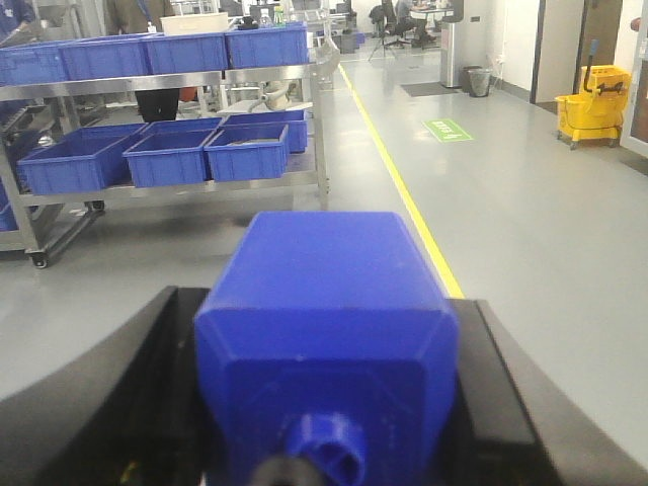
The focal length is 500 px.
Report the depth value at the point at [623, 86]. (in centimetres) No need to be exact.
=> I'd estimate 317 centimetres.
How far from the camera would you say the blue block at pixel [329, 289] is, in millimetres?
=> I'd estimate 83 millimetres.
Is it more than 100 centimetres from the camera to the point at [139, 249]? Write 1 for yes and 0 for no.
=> 1
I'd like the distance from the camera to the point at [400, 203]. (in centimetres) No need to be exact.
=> Close to 271 centimetres.
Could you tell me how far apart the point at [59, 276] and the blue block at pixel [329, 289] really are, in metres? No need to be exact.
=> 2.45 metres
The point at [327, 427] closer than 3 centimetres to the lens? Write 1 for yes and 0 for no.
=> 0
